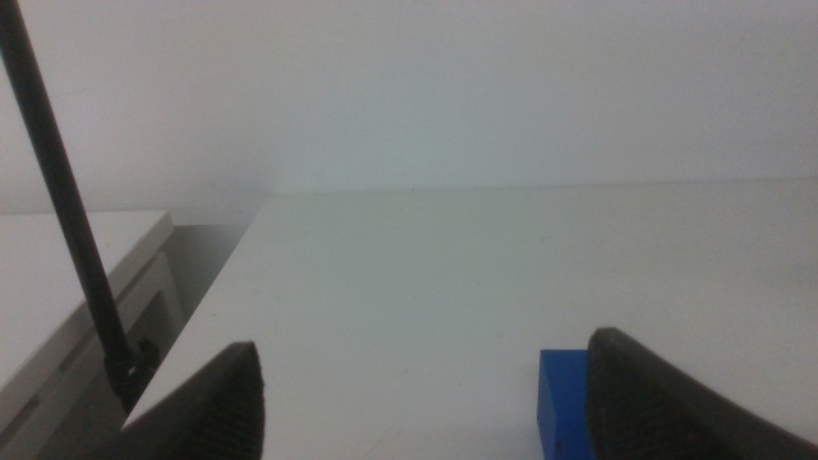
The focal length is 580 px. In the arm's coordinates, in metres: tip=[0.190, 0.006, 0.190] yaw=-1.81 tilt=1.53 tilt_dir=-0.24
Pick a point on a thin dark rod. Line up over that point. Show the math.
Thin dark rod: at (15, 44)
Spot straight below the gripper: below the image
Offset right in the image ≈ -0.249 m
Offset up in the image ≈ 0.291 m
Image right, in the arm's axes = (cos(yaw), sin(yaw)) = (cos(-1.81), sin(-1.81)) = (-0.237, -0.972)
Image up, in the arm's axes = (-sin(yaw), cos(yaw)) = (0.972, -0.237)
Move = offset right × image right + offset up × image up = -0.249 × (-0.237, -0.972) + 0.291 × (0.972, -0.237) = (0.342, 0.173) m
Target = tip + move = (0.190, 0.006) + (0.342, 0.173) = (0.532, 0.179) m
Length of the move = √(0.342² + 0.173²) = 0.383 m
Lined up already (within 0.02 m)? 0.383 ≥ 0.02, so no
